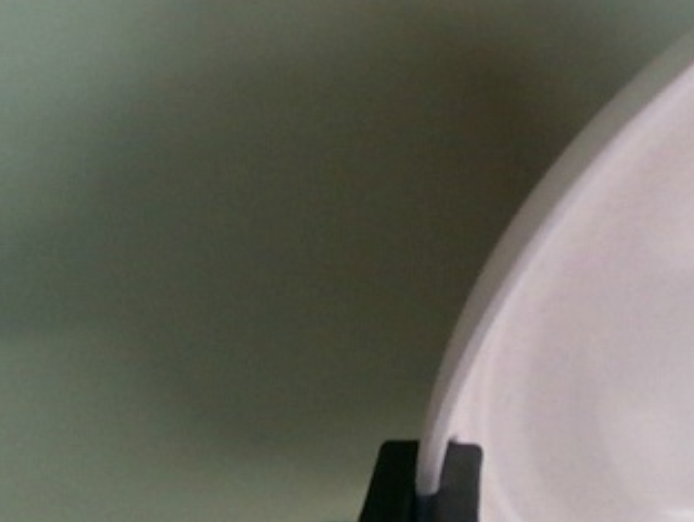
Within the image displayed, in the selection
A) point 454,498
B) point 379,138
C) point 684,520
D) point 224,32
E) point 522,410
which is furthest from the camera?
point 379,138

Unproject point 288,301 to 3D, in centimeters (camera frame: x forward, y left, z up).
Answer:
(27.9, 1.8, -1.3)

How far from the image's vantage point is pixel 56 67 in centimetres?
23.3

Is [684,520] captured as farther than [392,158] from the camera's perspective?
No

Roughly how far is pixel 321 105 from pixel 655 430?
0.423 feet

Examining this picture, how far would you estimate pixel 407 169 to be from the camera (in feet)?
0.869

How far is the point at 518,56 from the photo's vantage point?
0.254 metres

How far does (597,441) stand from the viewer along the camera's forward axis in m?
0.187

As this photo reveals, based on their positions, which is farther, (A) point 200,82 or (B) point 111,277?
(B) point 111,277

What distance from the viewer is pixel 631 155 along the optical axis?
0.471 ft

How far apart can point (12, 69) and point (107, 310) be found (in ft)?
0.247

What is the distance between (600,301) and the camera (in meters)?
0.166

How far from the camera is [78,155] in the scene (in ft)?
0.804

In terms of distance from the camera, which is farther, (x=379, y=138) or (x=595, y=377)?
(x=379, y=138)

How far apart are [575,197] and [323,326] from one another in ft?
0.516

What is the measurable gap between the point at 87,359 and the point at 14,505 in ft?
0.189

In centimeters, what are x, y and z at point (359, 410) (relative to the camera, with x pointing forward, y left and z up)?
(30.5, -0.5, -5.1)

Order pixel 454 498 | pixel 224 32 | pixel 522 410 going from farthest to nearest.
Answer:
pixel 224 32 > pixel 522 410 > pixel 454 498

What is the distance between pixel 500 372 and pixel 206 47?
125mm

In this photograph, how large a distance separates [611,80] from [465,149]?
5.2cm

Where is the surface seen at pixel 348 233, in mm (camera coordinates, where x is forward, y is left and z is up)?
(271, -1, 9)

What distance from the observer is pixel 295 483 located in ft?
1.032

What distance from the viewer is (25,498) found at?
0.966ft
